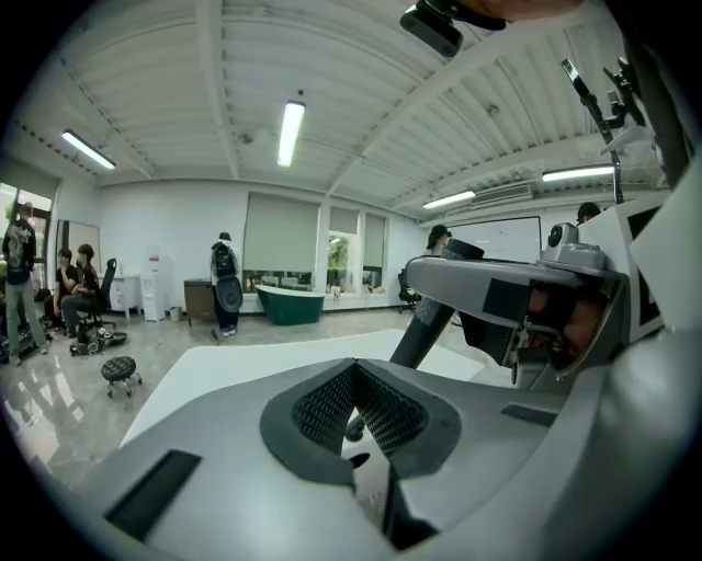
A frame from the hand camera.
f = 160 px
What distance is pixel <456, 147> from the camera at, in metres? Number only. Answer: 1.773
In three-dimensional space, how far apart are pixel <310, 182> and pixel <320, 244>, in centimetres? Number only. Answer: 136.0
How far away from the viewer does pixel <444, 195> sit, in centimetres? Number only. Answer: 316.0
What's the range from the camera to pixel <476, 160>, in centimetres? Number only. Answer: 192.2
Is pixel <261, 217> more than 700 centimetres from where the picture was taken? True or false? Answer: false
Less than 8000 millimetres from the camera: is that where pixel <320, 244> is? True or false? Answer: true
